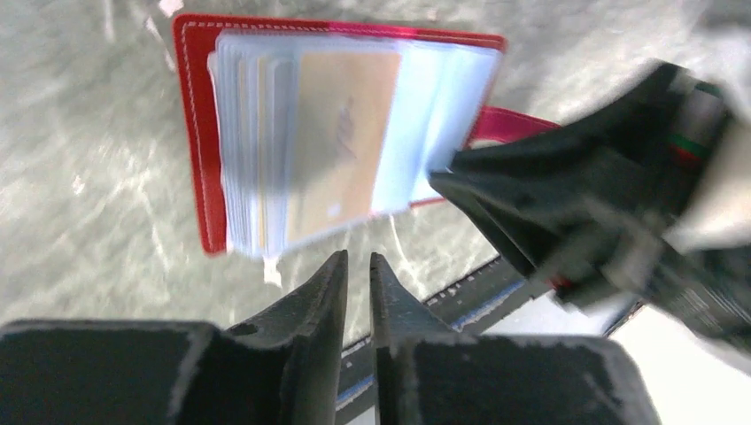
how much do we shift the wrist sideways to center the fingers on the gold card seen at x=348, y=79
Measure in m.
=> Probably 0.005 m left.
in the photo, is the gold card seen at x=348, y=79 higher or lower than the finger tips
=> The gold card seen at x=348, y=79 is higher in the photo.
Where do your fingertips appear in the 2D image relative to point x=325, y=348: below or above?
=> The fingertips appear above point x=325, y=348 in the 2D image.
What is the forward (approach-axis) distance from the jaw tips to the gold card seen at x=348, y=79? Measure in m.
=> 0.058 m.
